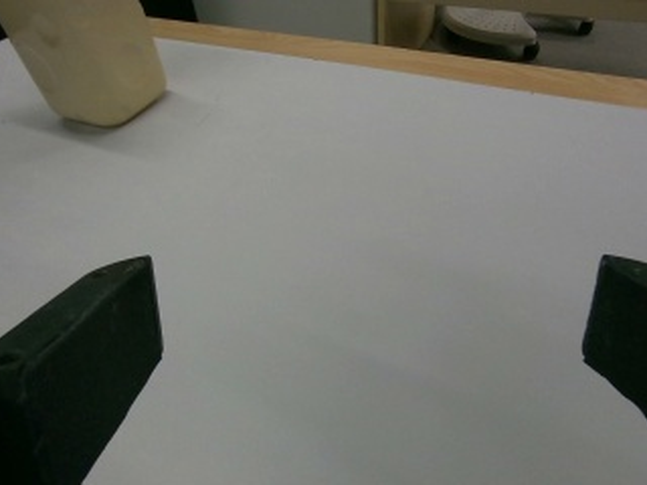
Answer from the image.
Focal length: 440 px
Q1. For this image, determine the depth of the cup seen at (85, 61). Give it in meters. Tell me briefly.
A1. The cup seen at (85, 61) has a depth from the camera of 0.320 meters.

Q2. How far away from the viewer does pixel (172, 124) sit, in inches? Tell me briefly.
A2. The distance between the lens and pixel (172, 124) is 14.3 inches.

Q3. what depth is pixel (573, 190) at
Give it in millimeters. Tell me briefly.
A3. Measured from the camera, pixel (573, 190) is 264 millimeters away.

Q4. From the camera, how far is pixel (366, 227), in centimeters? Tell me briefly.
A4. Pixel (366, 227) sits 25.8 centimeters from the camera.

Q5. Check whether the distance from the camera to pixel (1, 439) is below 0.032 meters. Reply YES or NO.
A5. NO

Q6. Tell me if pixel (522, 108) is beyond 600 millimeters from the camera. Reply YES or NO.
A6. NO

